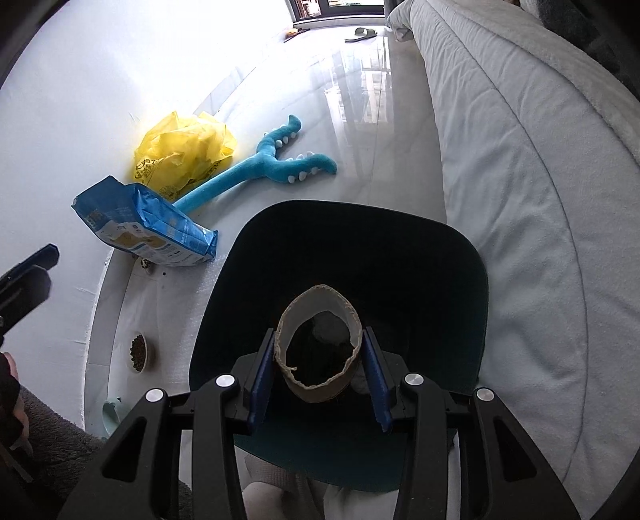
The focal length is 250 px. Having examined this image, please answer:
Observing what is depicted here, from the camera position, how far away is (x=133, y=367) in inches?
19.50

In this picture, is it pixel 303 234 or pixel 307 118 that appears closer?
pixel 303 234

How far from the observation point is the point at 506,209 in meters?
0.127

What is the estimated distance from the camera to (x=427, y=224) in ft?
0.599

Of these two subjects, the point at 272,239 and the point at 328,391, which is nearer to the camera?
the point at 328,391

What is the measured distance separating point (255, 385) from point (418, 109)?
0.839 m

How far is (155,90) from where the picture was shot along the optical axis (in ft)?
1.766

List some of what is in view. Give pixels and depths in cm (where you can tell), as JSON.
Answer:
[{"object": "open teal bin", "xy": [440, 256], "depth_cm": 19.3}, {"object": "cardboard tube", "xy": [319, 356]}, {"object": "bed", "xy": [520, 168]}]

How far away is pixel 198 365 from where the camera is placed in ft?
0.616

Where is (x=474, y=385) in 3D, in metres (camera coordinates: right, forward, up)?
(0.110, 0.135, -0.082)

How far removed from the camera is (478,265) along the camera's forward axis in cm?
16.1

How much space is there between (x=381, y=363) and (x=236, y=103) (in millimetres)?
1142

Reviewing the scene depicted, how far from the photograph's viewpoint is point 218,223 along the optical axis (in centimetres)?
60.3

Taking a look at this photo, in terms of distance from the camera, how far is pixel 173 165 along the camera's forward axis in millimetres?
561

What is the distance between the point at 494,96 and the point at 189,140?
2.347 feet

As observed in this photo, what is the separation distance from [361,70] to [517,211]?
1.027 metres

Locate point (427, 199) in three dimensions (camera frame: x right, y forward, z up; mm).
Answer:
(242, 501, 159)

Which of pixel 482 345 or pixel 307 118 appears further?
pixel 307 118
